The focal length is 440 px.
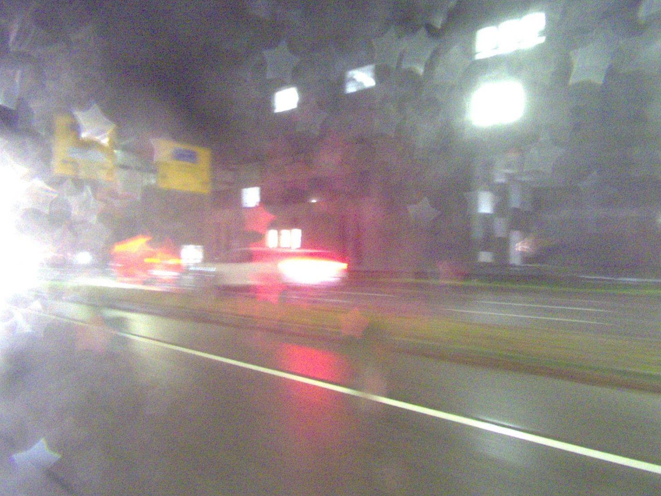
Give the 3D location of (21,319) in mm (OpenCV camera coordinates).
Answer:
(-6898, 1545, 9343)

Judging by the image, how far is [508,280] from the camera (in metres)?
23.1

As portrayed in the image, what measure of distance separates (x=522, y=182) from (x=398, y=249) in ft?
48.3

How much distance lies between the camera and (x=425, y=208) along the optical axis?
29.8 m

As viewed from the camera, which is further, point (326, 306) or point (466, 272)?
point (466, 272)

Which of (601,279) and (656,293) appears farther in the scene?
(601,279)

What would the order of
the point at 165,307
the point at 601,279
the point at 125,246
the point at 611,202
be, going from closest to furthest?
the point at 165,307
the point at 601,279
the point at 611,202
the point at 125,246

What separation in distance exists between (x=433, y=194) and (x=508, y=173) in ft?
27.9

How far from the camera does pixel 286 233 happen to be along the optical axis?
36.8 meters

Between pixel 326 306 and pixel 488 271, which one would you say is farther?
pixel 488 271

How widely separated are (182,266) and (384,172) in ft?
55.1

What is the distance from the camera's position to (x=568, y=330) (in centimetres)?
816

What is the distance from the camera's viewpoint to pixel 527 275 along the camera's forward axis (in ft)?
86.4

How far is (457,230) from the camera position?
2865cm

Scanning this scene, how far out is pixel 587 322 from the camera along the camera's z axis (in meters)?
9.01

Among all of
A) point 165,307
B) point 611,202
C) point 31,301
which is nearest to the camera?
point 165,307

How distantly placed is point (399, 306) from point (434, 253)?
18.6m

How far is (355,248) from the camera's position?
1310 inches

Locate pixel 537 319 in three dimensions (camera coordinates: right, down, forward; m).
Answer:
(4.10, 1.39, 9.17)

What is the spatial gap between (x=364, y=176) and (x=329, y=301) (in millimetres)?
22314

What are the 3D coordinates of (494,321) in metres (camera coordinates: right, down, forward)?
(3.25, 1.42, 9.10)

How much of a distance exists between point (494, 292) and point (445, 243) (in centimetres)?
1030

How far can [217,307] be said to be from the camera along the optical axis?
9.40 m
